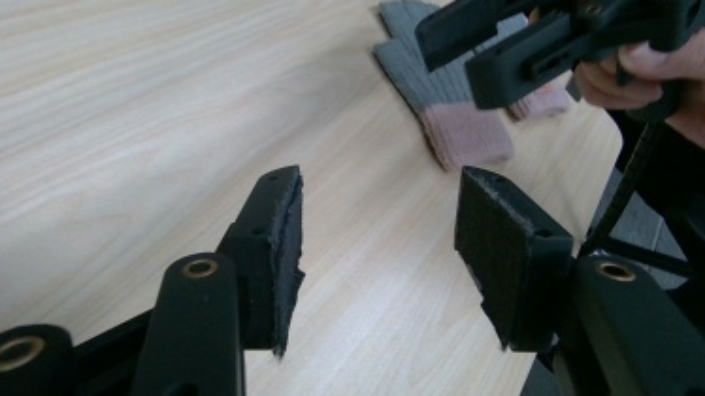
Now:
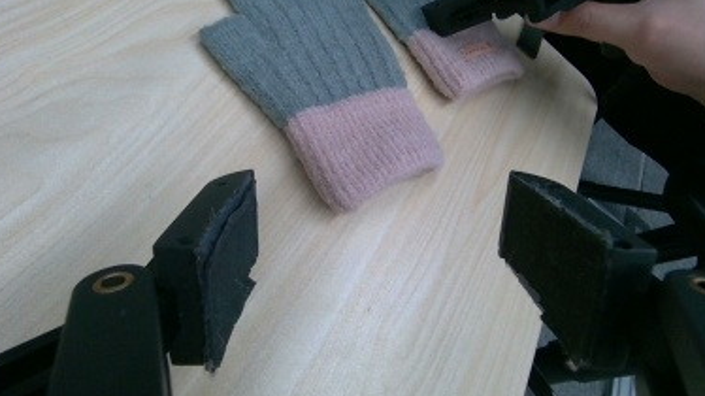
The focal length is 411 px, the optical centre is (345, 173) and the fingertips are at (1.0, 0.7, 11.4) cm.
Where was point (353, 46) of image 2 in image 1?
[462, 70]
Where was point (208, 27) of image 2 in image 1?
[379, 44]
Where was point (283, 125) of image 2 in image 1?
[420, 111]
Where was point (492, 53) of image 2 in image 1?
[552, 92]
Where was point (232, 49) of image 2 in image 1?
[392, 60]
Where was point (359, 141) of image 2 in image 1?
[466, 129]
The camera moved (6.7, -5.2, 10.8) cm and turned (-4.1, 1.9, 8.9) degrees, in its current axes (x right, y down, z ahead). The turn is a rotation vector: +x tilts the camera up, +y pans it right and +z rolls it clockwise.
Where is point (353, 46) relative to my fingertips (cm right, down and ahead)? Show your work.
In image 1: (462, 70)
Lens distortion: small
Corrected for the turn = (462, 70) rotated by (4.1, -1.9, -8.9) degrees = (430, 23)
Disparity in x = 430 - 353 = 77 px
Pixels from centre = 430 - 345 = 85 px
Depth = (focal length * move right - pixels from centre * move ahead) / disparity = (411 * 6.7 - 85 * 10.8) / 77 = (2753.7 - 918) / 77 = 1835.7 / 77 = 23.8 cm
Right of the camera = (x - centre x) * depth / focal length = (353 - 345) * 23.8 / 411 = 0.5 cm
Down from the camera = (y - centre y) * depth / focal length = (46 - 173) * 23.8 / 411 = -7.4 cm
From the fingertips = (right, down, depth) - fingertips = (0.5, -7.4, 23.8) - (1.0, 0.7, 11.4) = (-0.5, -8.1, 12.4) cm
Would the fingertips close on that exact spot? no
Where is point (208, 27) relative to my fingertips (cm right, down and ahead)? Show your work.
In image 1: (379, 44)
Lens distortion: small
Corrected for the turn = (379, 44) rotated by (4.1, -1.9, -8.9) degrees = (343, 8)
Disparity in x = 343 - 208 = 135 px
Pixels from centre = 343 - 345 = -2 px
Depth = (focal length * move right - pixels from centre * move ahead) / disparity = (411 * 6.7 - (-2) * 10.8) / 135 = (2753.7 - (-21.6)) / 135 = 2775.3 / 135 = 20.6 cm
Right of the camera = (x - centre x) * depth / focal length = (208 - 345) * 20.6 / 411 = -6.9 cm
Down from the camera = (y - centre y) * depth / focal length = (27 - 173) * 20.6 / 411 = -7.3 cm
From the fingertips = (right, down, depth) - fingertips = (-6.9, -7.3, 20.6) - (1.0, 0.7, 11.4) = (-7.9, -8.0, 9.2) cm
Would the fingertips close on that exact spot? no
